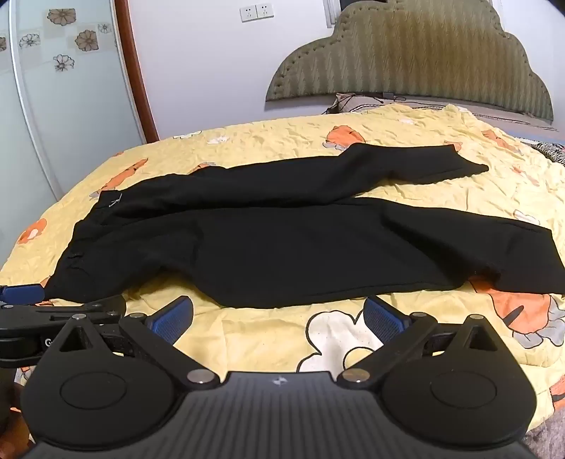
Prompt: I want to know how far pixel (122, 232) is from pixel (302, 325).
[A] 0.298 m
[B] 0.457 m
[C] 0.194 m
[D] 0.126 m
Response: A

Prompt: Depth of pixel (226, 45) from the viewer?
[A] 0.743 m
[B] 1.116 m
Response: B

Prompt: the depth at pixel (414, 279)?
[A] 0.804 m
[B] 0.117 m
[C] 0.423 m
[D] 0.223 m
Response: D

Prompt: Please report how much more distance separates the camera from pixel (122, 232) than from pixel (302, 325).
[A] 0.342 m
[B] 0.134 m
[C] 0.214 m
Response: B

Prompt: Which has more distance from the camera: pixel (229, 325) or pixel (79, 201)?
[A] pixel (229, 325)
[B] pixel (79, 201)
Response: B

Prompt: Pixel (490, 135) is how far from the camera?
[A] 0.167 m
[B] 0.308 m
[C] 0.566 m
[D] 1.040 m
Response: C

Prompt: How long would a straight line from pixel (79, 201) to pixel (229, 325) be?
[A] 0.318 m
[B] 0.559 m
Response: B

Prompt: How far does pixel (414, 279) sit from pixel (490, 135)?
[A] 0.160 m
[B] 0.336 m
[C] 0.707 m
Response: C

